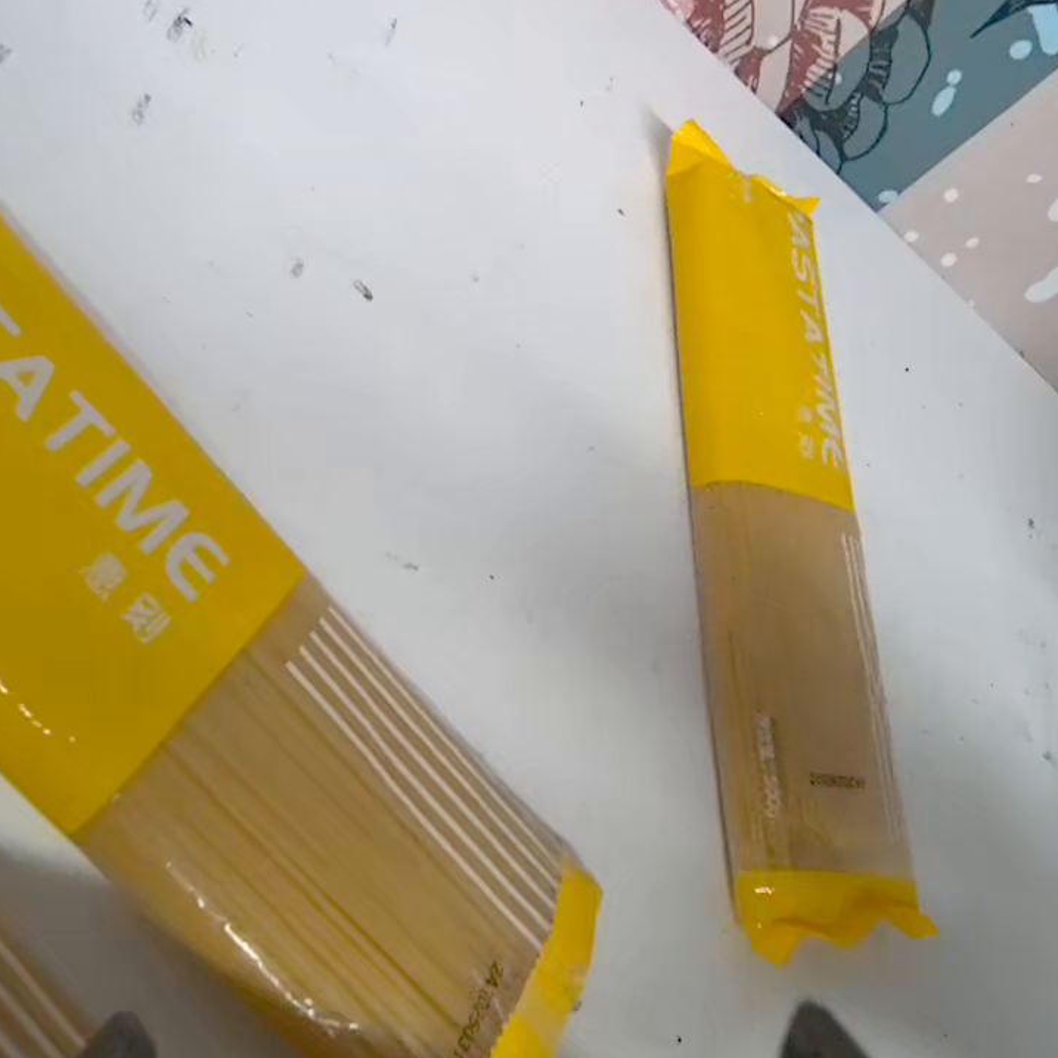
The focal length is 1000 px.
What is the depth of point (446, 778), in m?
0.260
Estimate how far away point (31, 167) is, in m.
0.274
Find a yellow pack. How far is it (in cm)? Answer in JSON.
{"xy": [816, 844], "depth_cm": 33.0}
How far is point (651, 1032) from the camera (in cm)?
29.9
